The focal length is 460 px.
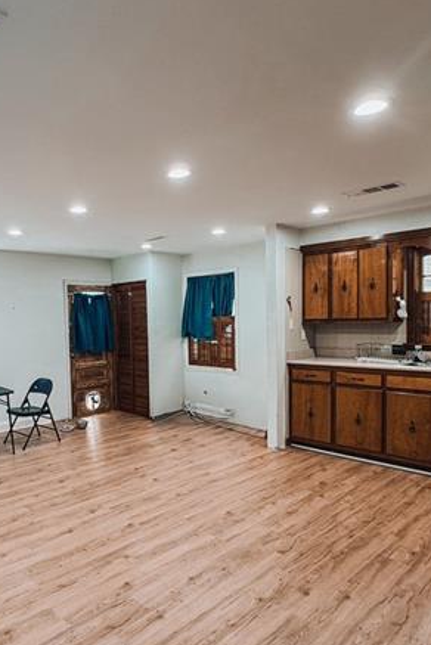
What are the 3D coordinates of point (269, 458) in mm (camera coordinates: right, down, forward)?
(553, 1480, 4925)

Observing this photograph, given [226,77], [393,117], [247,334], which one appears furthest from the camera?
[247,334]

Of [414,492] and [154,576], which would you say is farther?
[414,492]

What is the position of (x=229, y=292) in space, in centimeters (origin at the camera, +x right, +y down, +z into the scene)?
(16, -39, 655)

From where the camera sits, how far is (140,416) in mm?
7029

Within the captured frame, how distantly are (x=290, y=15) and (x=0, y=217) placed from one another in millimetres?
3502

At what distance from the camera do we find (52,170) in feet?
9.90

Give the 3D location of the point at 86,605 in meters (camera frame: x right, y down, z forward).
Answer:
(-0.69, 1.52, 2.29)

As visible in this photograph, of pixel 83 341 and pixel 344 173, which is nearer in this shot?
pixel 344 173

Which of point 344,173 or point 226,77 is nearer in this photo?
point 226,77

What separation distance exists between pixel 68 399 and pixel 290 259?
3951 millimetres

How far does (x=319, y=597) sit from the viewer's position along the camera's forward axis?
8.05 feet

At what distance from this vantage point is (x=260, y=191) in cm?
381

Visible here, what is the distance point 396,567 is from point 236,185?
2.81 m

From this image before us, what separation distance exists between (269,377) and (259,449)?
0.85 meters

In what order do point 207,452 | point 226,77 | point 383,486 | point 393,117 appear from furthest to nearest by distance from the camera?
1. point 207,452
2. point 383,486
3. point 393,117
4. point 226,77

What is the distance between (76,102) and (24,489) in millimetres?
3323

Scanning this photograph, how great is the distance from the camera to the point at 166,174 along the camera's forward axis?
3.24 m

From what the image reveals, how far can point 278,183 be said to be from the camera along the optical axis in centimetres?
363

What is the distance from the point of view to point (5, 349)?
242 inches

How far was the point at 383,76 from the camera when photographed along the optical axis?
2.11 metres

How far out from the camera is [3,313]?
20.2 feet

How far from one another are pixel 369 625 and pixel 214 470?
7.95ft
